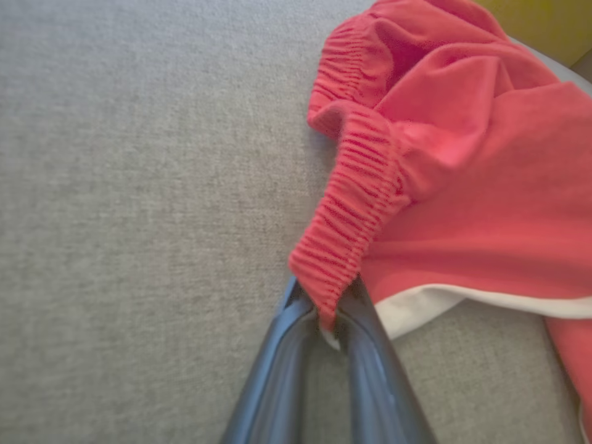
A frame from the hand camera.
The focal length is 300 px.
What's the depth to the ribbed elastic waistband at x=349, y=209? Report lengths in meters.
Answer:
0.086 meters
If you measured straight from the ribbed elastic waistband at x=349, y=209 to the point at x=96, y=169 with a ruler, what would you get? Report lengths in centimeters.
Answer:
7.3 centimeters
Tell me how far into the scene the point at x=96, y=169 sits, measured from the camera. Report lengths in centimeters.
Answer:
9.1 centimeters
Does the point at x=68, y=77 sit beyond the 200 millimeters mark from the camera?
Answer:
No
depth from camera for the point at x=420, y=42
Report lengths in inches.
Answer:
4.7 inches
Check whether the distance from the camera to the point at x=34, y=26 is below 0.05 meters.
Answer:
No
